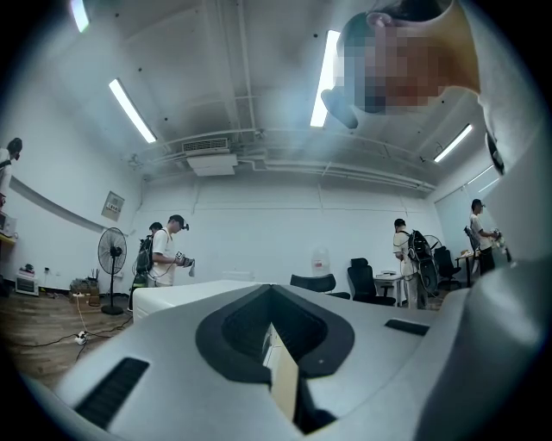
(1) Give the 3D distance separating the spot at pixel column 289, row 206 and the spot at pixel column 297, row 160.
(A) 0.5 m (B) 0.9 m
Solution: B
(2) What's the depth of the spot at pixel column 209, row 232 in this frame?
(A) 0.5 m (B) 1.1 m (C) 2.3 m
Solution: C
(3) Please report the distance between the lens and the spot at pixel column 289, row 206.
(A) 3.8 m (B) 2.5 m (C) 5.8 m
Solution: B
(4) Which is nearest the camera out of the spot at pixel column 297, row 160 and the spot at pixel column 365, row 158?
(A) the spot at pixel column 365, row 158 (B) the spot at pixel column 297, row 160
Solution: B
(5) is the spot at pixel column 201, row 272 behind the spot at pixel column 309, row 188 depth-wise
(A) No (B) Yes
Solution: A
(6) What is the depth value of the spot at pixel column 185, row 231?
(A) 2.3 m (B) 1.5 m
Solution: A
